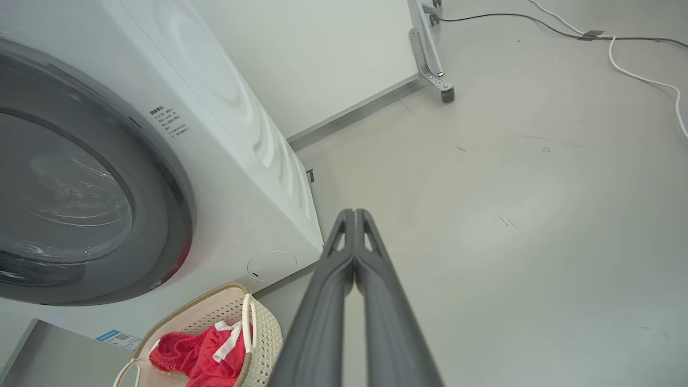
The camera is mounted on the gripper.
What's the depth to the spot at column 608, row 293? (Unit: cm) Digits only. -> 36
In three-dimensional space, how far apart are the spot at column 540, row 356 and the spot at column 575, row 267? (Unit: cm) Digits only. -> 15
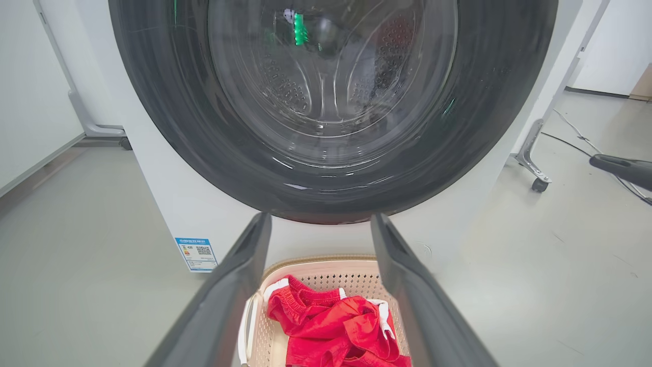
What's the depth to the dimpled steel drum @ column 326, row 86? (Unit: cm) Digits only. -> 35
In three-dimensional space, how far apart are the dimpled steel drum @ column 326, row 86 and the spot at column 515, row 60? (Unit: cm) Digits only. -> 22
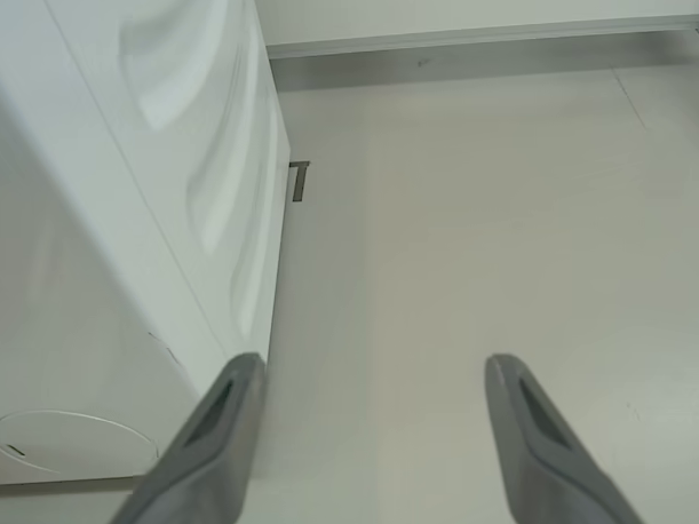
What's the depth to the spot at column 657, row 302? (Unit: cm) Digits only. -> 52
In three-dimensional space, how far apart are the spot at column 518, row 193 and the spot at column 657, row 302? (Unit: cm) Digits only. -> 19
